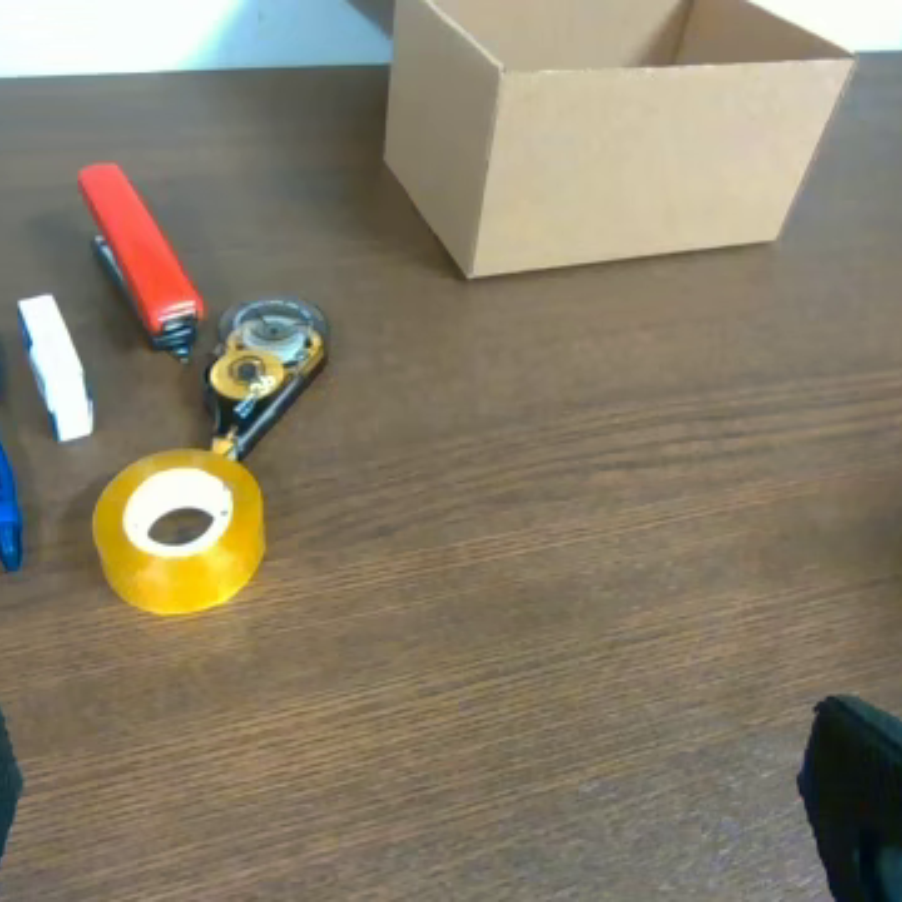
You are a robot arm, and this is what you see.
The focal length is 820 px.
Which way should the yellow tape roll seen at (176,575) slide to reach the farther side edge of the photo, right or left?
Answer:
right
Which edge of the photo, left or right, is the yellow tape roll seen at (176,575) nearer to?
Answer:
left
